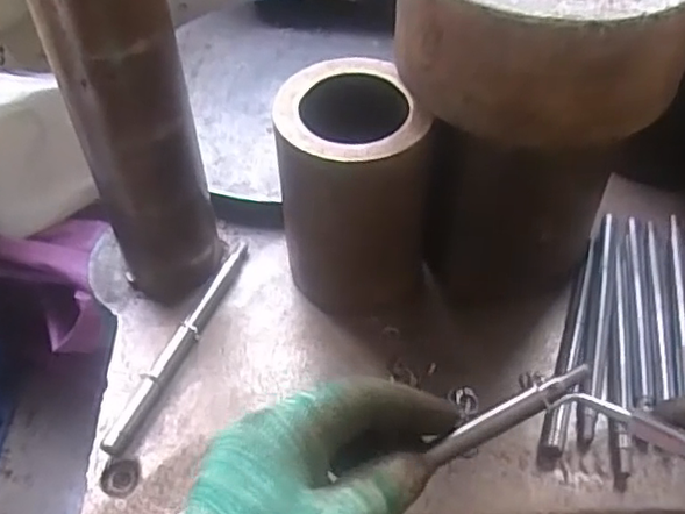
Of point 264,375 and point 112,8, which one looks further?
point 264,375

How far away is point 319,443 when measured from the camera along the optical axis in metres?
0.295

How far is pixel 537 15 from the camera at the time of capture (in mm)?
306

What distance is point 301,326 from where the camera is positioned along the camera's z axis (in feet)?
1.548

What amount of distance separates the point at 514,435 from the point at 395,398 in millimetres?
138

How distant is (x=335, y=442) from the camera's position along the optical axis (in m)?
0.302

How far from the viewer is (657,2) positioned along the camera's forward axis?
31.0cm

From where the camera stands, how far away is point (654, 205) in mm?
539

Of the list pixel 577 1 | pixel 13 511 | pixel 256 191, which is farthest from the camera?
pixel 13 511

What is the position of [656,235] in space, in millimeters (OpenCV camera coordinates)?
(216, -15, 508)

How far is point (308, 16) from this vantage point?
66.4 cm

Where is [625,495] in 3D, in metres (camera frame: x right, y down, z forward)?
(0.152, 0.129, 0.398)

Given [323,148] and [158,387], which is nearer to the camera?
[323,148]

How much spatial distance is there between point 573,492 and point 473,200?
17.0 centimetres

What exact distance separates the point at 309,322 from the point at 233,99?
0.712 feet

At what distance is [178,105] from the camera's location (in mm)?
399

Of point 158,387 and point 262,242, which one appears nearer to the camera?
point 158,387

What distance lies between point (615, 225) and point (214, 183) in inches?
11.08

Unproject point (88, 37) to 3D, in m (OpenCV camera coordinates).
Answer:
(-0.119, -0.103, 0.346)

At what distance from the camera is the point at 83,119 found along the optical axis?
38.8 cm

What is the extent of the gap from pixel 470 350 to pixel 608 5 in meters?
0.224

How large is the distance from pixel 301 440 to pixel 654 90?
0.228 m

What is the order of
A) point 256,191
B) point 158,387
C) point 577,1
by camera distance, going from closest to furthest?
1. point 577,1
2. point 158,387
3. point 256,191
